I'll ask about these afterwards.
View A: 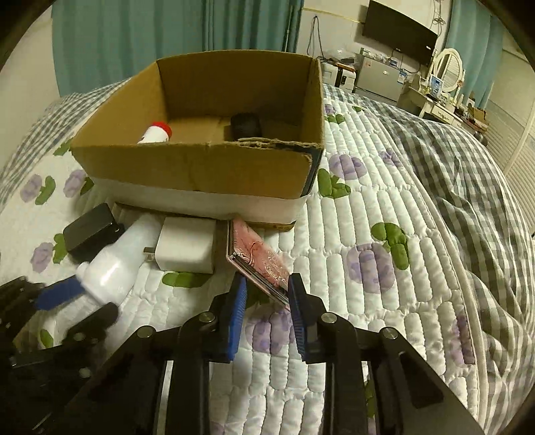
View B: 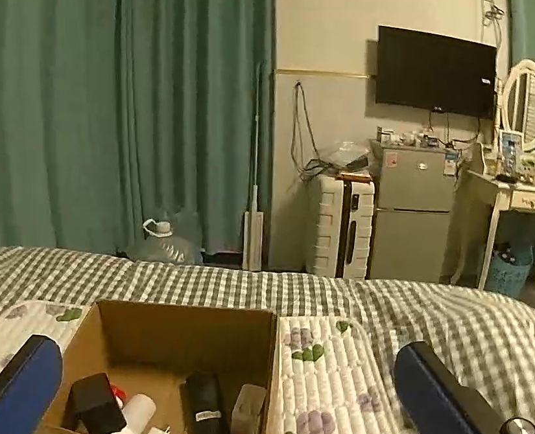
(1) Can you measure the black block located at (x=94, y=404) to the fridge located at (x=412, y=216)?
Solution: 179 centimeters
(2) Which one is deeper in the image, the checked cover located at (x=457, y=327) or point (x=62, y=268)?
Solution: point (x=62, y=268)
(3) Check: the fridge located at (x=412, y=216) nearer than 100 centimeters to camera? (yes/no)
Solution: no
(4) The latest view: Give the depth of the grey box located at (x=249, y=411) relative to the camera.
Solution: 38 centimeters
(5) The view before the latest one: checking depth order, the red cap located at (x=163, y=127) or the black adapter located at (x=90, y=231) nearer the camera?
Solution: the black adapter
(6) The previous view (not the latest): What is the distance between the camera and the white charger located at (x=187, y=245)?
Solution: 17 centimeters
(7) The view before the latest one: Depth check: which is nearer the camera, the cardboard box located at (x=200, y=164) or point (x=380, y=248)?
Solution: the cardboard box located at (x=200, y=164)
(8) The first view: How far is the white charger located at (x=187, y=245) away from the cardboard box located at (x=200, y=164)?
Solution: 8 centimeters
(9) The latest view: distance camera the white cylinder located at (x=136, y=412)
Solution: 39 centimeters
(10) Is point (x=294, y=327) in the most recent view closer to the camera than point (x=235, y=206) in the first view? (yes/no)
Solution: no
